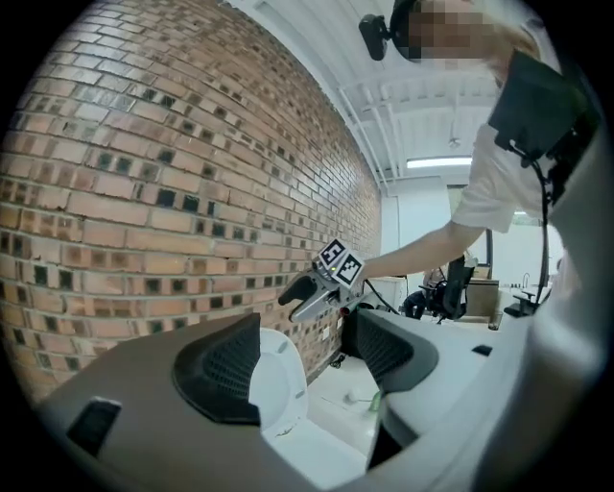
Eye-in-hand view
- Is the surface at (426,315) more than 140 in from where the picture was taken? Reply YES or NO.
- NO
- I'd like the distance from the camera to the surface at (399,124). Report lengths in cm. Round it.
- About 155 cm
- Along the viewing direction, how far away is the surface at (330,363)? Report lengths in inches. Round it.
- About 43 in
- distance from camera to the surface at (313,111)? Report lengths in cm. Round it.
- About 84 cm
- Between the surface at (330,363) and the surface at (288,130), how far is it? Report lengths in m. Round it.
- About 1.81 m
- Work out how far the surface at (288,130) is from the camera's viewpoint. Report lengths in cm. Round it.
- About 66 cm
